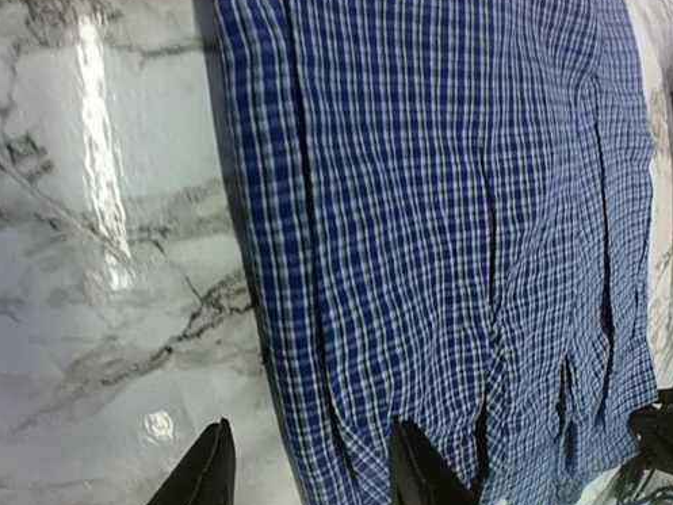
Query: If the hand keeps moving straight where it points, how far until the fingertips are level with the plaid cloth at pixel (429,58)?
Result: 9.3 centimeters or so.
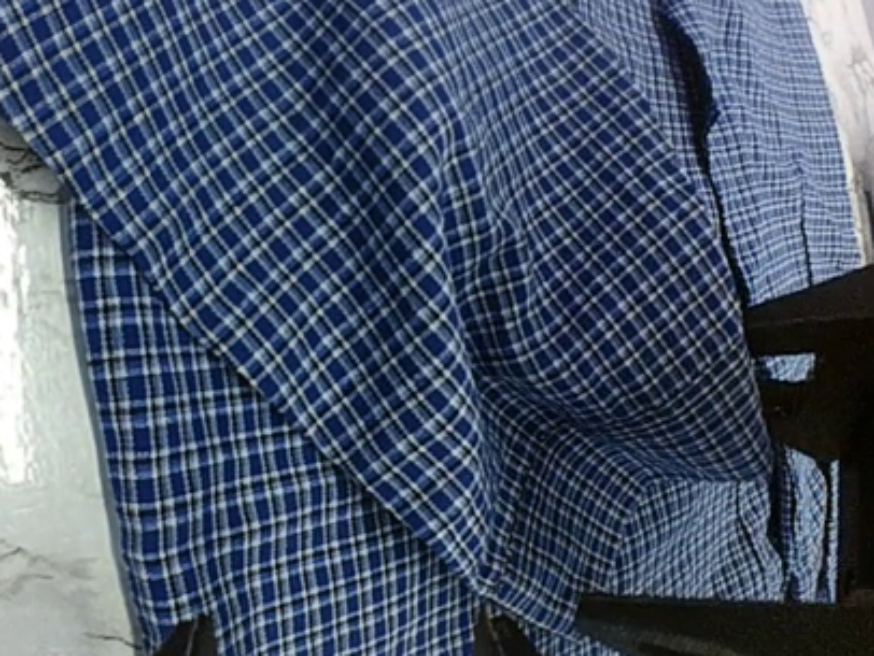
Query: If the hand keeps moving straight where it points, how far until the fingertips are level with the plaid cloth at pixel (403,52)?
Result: 8.8 centimeters or so.
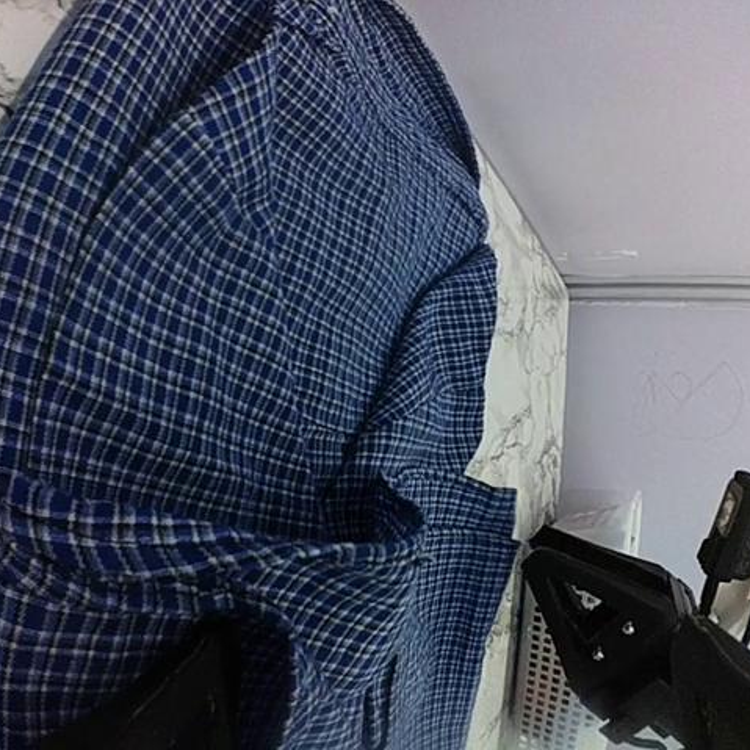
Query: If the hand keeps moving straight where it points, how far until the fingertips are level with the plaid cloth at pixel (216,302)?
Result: 7.1 centimeters or so.
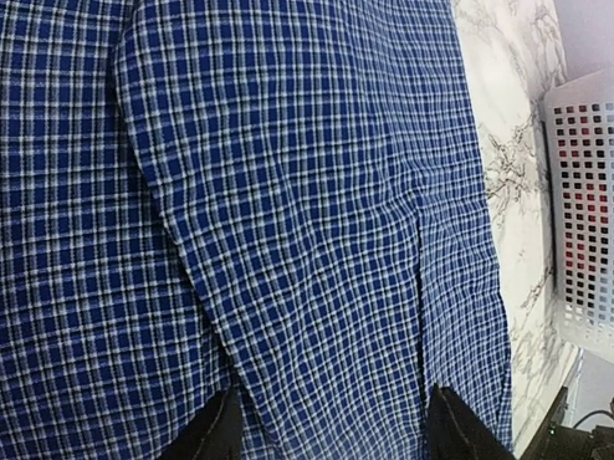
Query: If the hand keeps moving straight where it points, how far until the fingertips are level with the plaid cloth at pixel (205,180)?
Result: 4.5 centimeters or so.
